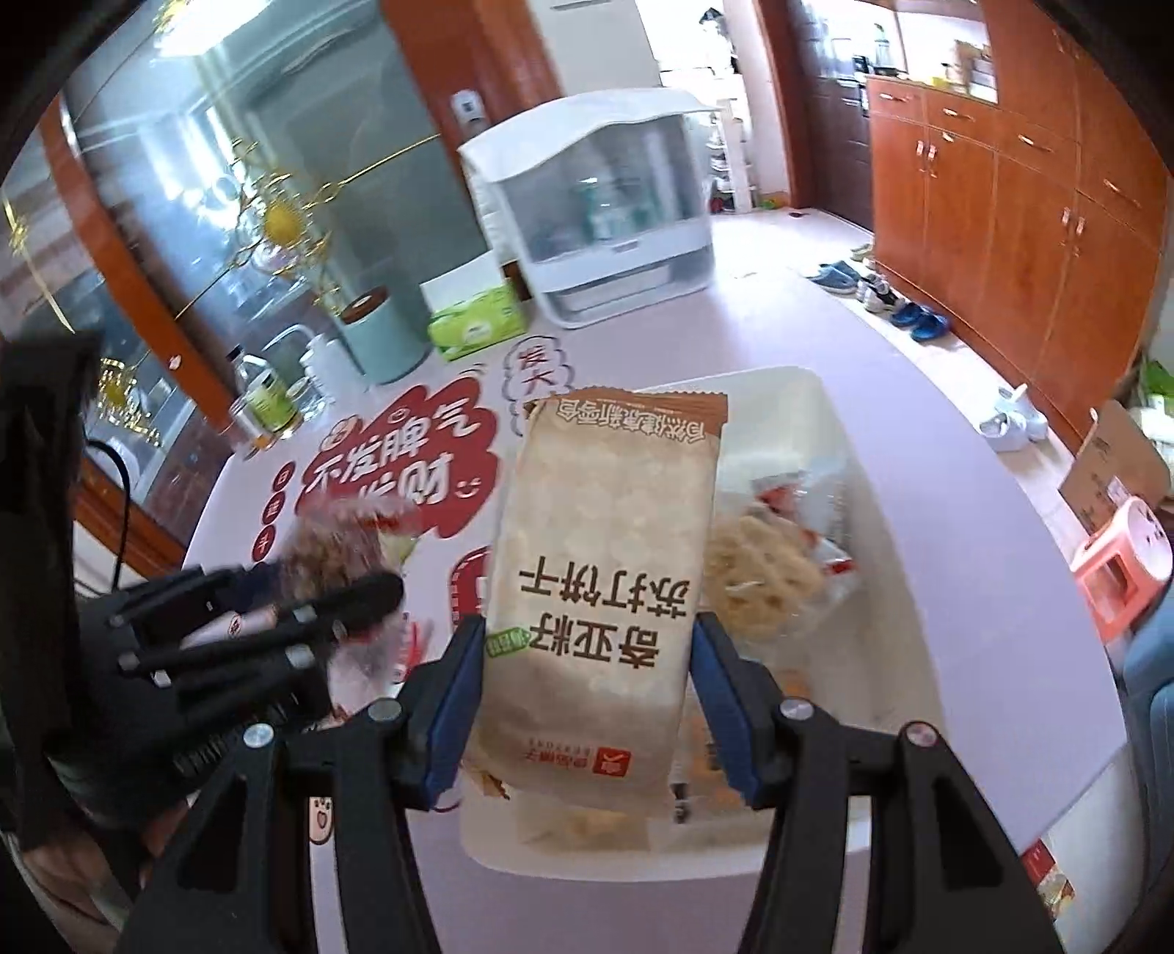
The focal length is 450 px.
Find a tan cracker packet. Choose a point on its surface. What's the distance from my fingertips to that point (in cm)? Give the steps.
Where the fingertips would meet: pixel (592, 629), depth ≈ 12.9 cm
Tan cracker packet: pixel (602, 587), depth ≈ 11.3 cm
Ahead = object depth - fingertip depth = 11.3 - 12.9 = -1.6 cm
Right of the fingertips ≈ 0.2 cm
Down from the fingertips ≈ -1.6 cm
Distance = √(ahead² + right² + down²) = √((-1.6)² + 0.2² + (-1.6)²) = 2.3 cm
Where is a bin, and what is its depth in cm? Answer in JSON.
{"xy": [880, 572], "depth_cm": 21.7}
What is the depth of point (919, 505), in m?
0.293
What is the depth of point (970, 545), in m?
0.258
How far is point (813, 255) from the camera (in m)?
1.885
